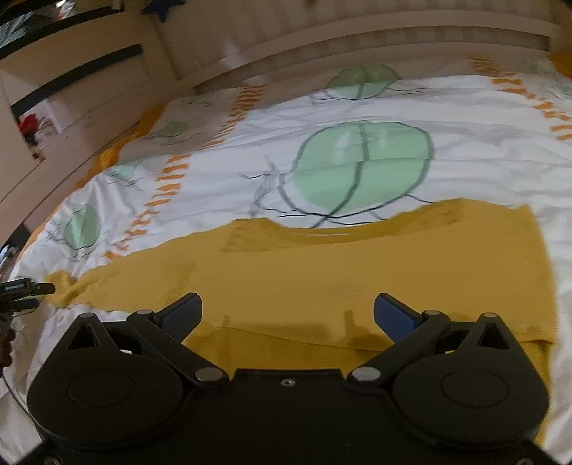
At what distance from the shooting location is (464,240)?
0.203 m

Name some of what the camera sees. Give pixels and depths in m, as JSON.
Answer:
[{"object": "mustard-yellow knit sweater", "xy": [357, 271], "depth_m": 0.232}, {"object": "wooden bed rail", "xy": [356, 29], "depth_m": 0.770}, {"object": "bed sheet", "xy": [357, 107], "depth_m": 0.537}]

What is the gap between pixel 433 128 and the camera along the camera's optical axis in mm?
352

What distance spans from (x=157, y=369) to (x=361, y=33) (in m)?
1.122

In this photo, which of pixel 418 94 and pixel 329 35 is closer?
pixel 418 94

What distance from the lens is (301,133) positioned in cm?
47.5

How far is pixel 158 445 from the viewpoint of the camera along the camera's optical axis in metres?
0.032

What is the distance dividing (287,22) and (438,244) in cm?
108.7

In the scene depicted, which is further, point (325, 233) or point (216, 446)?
point (325, 233)

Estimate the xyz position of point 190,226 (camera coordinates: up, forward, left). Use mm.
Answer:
(12, 398, 155)

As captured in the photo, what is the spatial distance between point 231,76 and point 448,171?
44.00 inches

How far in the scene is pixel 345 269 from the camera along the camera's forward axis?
9.39 inches

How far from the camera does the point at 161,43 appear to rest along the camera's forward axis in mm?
989

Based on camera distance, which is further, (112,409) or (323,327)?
(323,327)

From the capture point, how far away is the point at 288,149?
1.536 feet

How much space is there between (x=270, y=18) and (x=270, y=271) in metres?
1.098

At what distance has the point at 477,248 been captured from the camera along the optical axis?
0.191m

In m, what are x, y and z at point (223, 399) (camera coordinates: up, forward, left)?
(-0.036, 0.048, 0.014)
